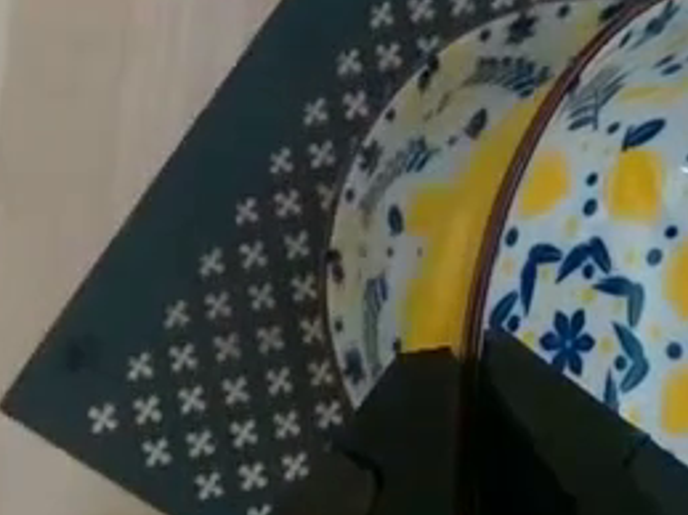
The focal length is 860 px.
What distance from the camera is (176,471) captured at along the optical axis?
22.5 centimetres

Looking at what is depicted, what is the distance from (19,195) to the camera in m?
0.349

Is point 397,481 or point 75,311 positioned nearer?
point 397,481

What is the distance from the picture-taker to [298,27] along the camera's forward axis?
0.747 ft

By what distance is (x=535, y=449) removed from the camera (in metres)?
0.073

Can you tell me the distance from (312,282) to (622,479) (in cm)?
16.5

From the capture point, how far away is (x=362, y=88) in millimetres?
230

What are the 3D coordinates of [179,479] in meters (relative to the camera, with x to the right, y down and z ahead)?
(-0.042, 0.057, 0.225)

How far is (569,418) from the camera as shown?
0.080m

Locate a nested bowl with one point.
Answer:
(418, 232)

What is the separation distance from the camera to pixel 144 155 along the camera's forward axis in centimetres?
35.5

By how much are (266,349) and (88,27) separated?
191 millimetres

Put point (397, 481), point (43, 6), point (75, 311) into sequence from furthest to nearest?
point (43, 6)
point (75, 311)
point (397, 481)

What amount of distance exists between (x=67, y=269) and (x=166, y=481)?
153mm

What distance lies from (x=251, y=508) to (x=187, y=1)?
0.219 metres

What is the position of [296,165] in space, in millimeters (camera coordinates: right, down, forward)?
(-12, -24, 228)

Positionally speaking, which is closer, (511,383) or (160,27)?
(511,383)

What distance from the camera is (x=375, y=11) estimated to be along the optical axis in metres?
0.231
